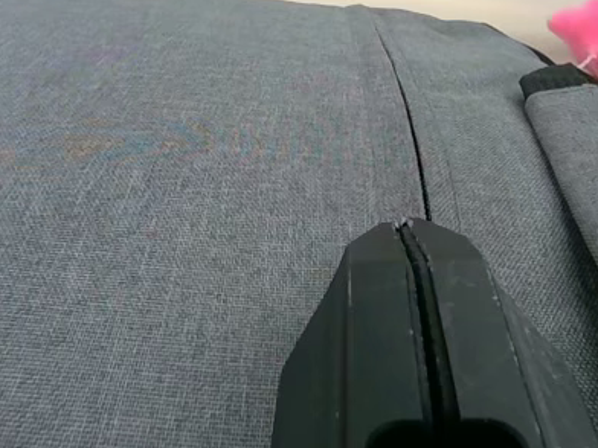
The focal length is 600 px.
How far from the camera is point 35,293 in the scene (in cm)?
10.8

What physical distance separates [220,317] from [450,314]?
5.0 cm

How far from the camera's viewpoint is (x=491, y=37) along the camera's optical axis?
23.4 centimetres

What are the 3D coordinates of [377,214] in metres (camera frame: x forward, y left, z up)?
(0.118, -0.016, 0.002)

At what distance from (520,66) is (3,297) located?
17.4 centimetres

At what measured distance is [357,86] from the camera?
16.6cm

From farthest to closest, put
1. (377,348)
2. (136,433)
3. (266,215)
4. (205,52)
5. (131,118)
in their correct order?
(205,52) > (131,118) > (266,215) > (136,433) > (377,348)

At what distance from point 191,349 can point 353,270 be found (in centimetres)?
3.9

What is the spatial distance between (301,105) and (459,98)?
0.156 feet

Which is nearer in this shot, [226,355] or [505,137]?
[226,355]

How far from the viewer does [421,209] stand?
0.385 feet

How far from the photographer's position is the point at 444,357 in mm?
63

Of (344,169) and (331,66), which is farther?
(331,66)

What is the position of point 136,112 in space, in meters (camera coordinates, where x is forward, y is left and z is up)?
(0.157, 0.041, 0.029)

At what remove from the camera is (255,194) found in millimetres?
130

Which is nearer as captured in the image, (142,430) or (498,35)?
(142,430)

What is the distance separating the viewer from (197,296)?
10.9 cm

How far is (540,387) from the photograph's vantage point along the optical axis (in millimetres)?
60

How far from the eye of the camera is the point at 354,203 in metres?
0.123

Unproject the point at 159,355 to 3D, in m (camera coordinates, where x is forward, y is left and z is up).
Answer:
(0.101, 0.022, -0.021)

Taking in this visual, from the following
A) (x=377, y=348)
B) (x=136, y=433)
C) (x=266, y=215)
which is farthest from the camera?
(x=266, y=215)

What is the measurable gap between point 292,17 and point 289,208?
11.7 centimetres

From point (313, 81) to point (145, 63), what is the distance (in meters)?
0.054
